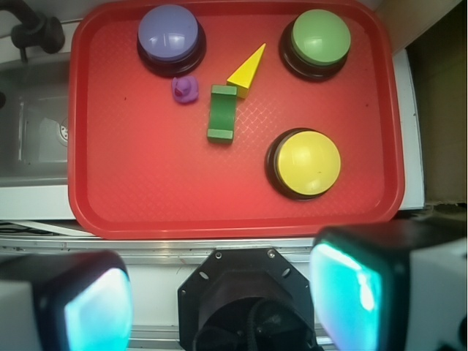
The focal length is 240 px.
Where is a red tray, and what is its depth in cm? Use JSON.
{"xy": [103, 212], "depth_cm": 30.1}
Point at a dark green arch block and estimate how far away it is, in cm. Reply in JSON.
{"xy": [221, 111], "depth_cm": 28.3}
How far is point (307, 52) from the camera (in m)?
0.28
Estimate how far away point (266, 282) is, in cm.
24.1
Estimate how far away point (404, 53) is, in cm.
32.3
